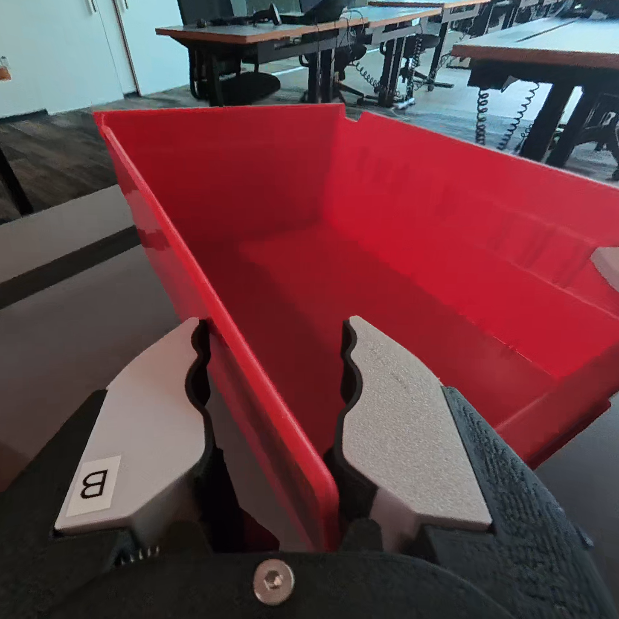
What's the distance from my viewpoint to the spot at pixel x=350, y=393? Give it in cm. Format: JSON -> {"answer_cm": 10.0}
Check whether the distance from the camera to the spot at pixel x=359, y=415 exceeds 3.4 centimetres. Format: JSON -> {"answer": true}
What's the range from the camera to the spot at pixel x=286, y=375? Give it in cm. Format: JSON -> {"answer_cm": 21.2}
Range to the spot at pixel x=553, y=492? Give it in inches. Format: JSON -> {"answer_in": 8.2}
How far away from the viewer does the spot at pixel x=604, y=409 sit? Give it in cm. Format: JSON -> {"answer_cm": 15.5}
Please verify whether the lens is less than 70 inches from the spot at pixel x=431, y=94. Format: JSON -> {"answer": false}
